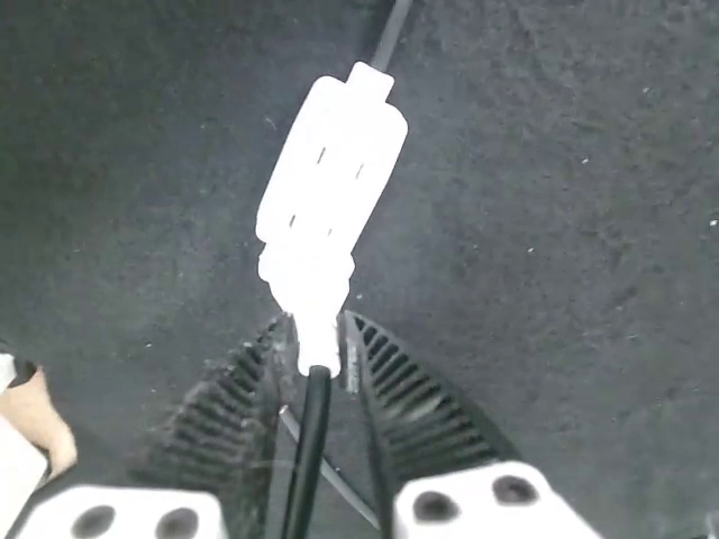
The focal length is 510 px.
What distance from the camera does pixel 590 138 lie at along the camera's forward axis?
0.536ft

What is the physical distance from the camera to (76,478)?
0.211 meters

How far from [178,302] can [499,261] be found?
0.374 feet

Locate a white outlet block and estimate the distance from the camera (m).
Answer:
[331,185], 0.145 m

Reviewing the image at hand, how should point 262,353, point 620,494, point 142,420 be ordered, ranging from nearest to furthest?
1. point 262,353
2. point 142,420
3. point 620,494

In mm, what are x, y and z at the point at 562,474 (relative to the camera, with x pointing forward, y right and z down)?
(231, 94, 96)

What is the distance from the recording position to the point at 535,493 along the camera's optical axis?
0.077 m

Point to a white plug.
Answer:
(317,338)

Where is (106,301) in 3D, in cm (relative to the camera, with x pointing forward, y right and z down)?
(17.7, -8.5, 1.3)

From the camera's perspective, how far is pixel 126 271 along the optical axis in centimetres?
17.3

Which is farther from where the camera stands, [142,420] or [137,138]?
[142,420]

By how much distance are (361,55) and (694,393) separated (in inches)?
7.65

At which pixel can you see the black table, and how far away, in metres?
[584, 225], 0.177 metres

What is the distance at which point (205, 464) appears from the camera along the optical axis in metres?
0.083

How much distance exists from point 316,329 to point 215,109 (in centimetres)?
7.4

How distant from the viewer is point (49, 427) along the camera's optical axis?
19.8 centimetres

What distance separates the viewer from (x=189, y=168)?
0.522 feet

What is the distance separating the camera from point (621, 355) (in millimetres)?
203

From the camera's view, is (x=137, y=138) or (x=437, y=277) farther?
(x=437, y=277)

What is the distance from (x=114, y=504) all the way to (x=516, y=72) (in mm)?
147
